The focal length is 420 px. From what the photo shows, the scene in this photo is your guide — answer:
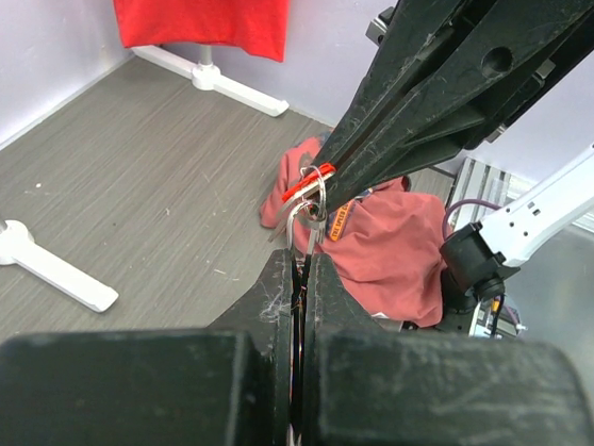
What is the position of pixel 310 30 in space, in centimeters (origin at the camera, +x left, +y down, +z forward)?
(-2.4, -35.2, 74.9)

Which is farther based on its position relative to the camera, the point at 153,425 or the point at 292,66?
the point at 292,66

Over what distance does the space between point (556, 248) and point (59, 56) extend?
94.0 centimetres

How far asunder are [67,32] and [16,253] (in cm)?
42.2

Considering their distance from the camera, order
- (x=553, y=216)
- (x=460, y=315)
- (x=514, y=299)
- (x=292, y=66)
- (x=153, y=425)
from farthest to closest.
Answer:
(x=292, y=66), (x=514, y=299), (x=460, y=315), (x=553, y=216), (x=153, y=425)

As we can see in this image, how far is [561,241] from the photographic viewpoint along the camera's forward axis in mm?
714

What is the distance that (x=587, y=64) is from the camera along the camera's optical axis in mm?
596

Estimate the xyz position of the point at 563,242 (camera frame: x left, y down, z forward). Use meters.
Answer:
(-0.465, 0.033, 0.713)

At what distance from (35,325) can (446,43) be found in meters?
0.586

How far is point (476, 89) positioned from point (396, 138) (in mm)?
29

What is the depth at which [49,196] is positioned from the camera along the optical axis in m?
0.651

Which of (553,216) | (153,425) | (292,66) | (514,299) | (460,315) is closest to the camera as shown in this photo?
(153,425)

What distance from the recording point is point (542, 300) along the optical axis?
639 mm

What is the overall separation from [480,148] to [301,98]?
0.368 metres

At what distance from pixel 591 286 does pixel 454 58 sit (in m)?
0.704

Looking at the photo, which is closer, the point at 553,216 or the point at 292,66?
the point at 553,216

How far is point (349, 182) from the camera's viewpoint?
15.0cm

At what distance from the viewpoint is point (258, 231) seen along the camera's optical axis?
0.655 m

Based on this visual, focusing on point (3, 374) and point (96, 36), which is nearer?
point (3, 374)

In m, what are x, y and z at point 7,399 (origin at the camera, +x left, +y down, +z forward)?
(0.022, 0.014, 0.032)

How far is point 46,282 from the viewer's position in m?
0.569

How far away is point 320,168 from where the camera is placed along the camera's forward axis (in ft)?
0.496

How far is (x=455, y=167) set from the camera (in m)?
0.793
